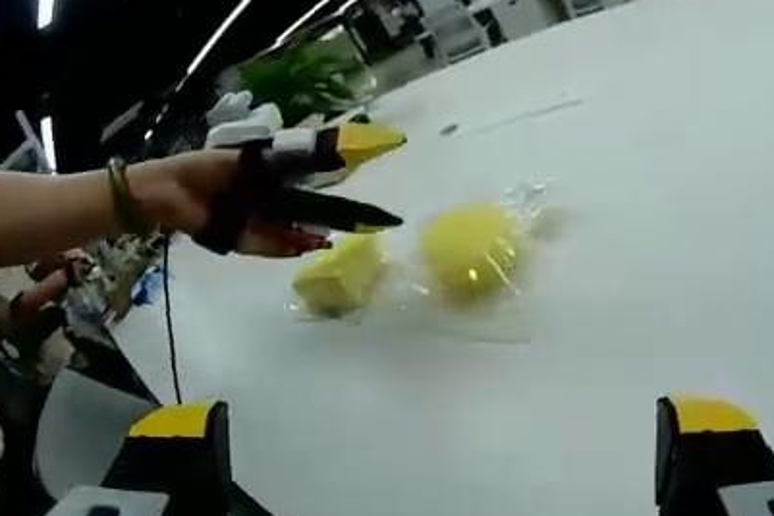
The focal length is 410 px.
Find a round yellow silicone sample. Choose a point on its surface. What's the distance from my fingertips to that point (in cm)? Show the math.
Where the fingertips would meet: at (475, 394), depth ≈ 12.8 cm
Round yellow silicone sample: at (469, 244), depth ≈ 31.6 cm
Forward = object depth - fingertip depth = 31.6 - 12.8 = 18.8 cm
Right of the fingertips ≈ 1.1 cm
Down from the fingertips ≈ -4.3 cm
Distance = √(forward² + right² + down²) = √(18.8² + 1.1² + (-4.3)²) = 19.3 cm
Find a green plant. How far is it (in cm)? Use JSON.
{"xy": [298, 78], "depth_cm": 87.5}
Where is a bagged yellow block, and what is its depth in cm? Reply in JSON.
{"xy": [336, 283], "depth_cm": 39.3}
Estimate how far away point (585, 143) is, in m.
0.426
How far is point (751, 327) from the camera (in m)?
0.173
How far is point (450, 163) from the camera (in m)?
0.576
